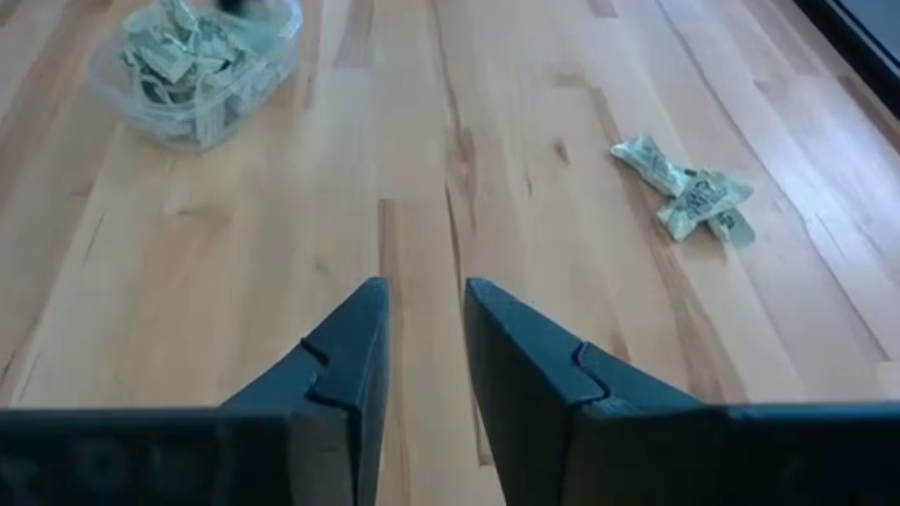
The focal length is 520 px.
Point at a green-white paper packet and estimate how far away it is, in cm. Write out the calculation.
Location: (715, 194)
Opposite edges: (665, 225), (733, 178)
Apparent size = √((733 - 665)² + (225 - 178)²) = 83 px
True size ≈ 5.3 cm
Distance from the camera = focal length × true size / apparent size = 520 × 5.3 / 83 = 33.2 cm
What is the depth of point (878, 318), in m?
0.29
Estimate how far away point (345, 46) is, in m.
0.41
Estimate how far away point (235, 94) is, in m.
0.33
